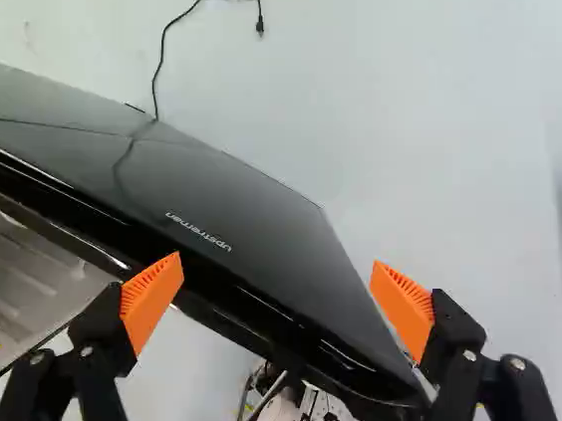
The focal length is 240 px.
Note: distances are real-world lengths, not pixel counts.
Q: distance between pixel column 530, row 201 and pixel column 417, row 269? 0.528 m
Find the real distance, not the image one, between pixel column 23, row 45 and pixel column 360, row 231. 1.635 m
Give the depth of pixel column 202, row 129 relative to the camera. 0.975 m
Please tell me the depth of pixel column 530, row 201 as seen from the camera. 0.967 m
How far from the camera would you say pixel column 23, row 405 is? 0.078 m
From where this photo was taken, how far away is pixel column 23, row 45? 0.954 m
